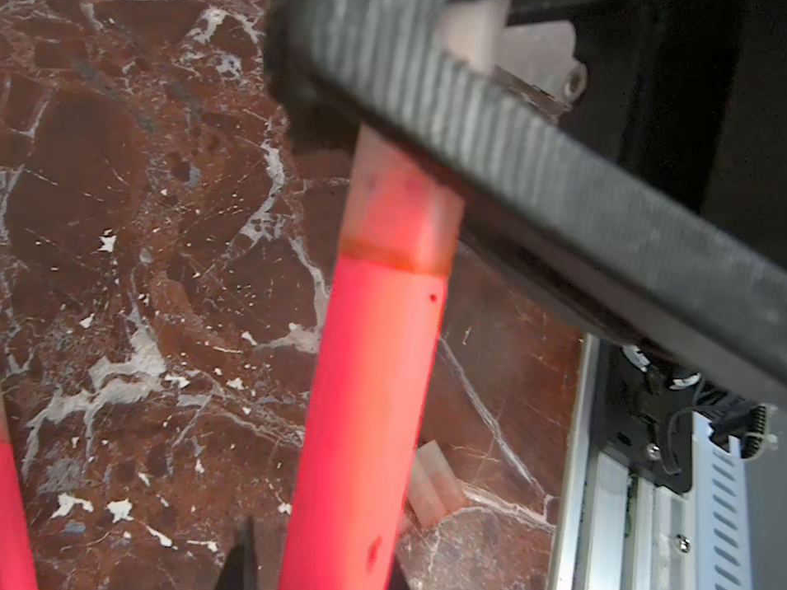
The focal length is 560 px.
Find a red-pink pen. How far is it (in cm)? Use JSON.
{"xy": [368, 388], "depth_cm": 6.5}
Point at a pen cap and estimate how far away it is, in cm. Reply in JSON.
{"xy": [400, 201], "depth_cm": 6.5}
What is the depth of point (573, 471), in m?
0.350
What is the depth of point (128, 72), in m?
0.408
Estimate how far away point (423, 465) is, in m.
0.308
